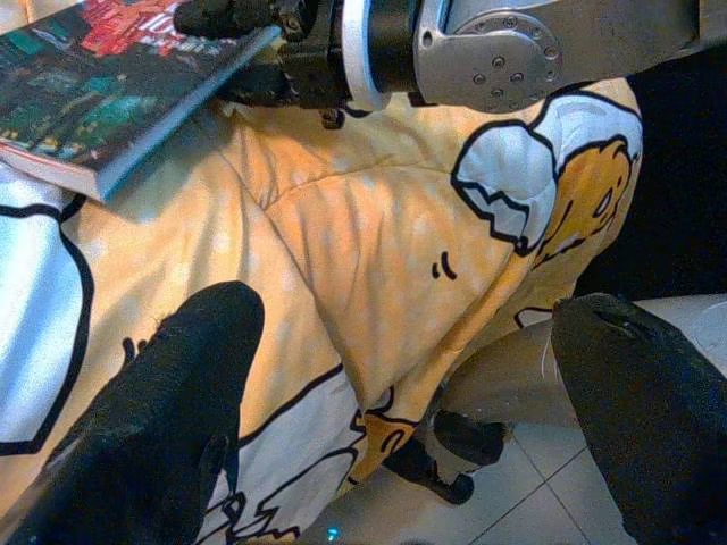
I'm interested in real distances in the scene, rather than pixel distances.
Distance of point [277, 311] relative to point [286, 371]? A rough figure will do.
4 centimetres

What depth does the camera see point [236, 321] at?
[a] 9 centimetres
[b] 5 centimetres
[a]

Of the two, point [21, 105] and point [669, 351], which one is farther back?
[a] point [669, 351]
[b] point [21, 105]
[b]

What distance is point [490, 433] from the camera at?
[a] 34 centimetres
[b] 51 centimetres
[b]

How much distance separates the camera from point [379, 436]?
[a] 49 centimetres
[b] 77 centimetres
[a]

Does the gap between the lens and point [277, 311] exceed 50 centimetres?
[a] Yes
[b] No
[b]

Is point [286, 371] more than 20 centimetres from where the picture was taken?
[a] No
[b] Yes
[b]

